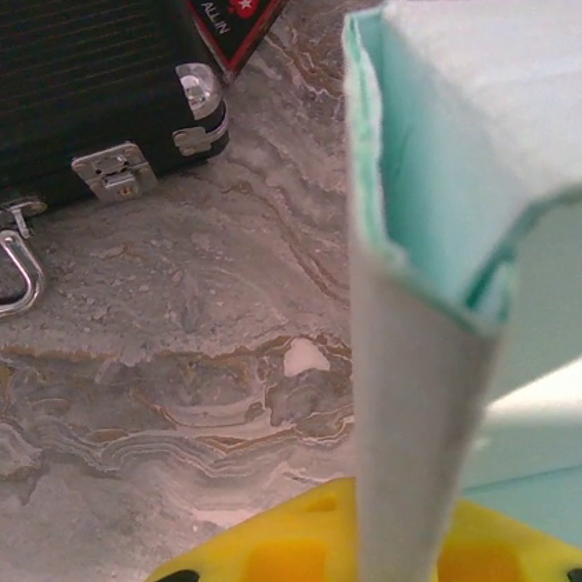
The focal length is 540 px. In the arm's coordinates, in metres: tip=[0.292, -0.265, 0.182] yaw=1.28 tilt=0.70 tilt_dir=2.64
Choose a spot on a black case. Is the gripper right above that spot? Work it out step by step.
Black case: pixel (51, 72)
Spot straight below the gripper: (319, 467)
Error right in the picture ≈ -0.109 m
Error up in the picture ≈ 0.147 m
Picture right, in the arm's axes = (cos(yaw), sin(yaw)) = (cos(1.28), sin(1.28)) = (0.287, 0.958)
Picture up, in the arm's axes = (-sin(yaw), cos(yaw)) = (-0.958, 0.287)
Move = error right · picture right + error up · picture up = -0.109 · (0.287, 0.958) + 0.147 · (-0.958, 0.287) = (-0.172, -0.062) m
New position = tip + move = (0.292, -0.265) + (-0.172, -0.062) = (0.120, -0.327) m
Length of the move = √((-0.172)² + (-0.062)²) = 0.183 m
Lined up (within 0.02 m)? 0.183 ≥ 0.02, so no
